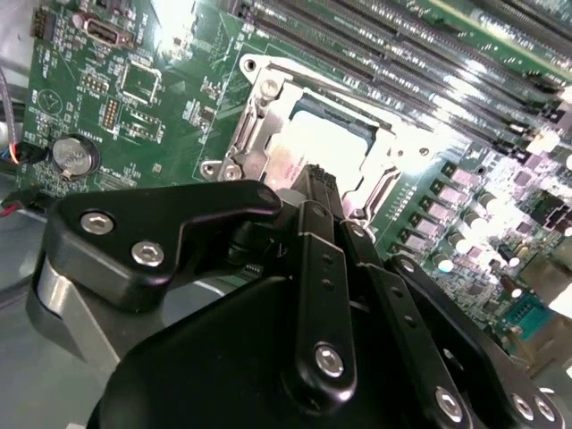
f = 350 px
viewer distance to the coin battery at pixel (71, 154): 18.0 cm.
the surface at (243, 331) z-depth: 7.1 cm.
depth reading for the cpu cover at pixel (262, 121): 16.8 cm.
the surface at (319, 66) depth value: 16.1 cm.
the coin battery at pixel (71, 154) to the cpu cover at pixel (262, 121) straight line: 10.0 cm.
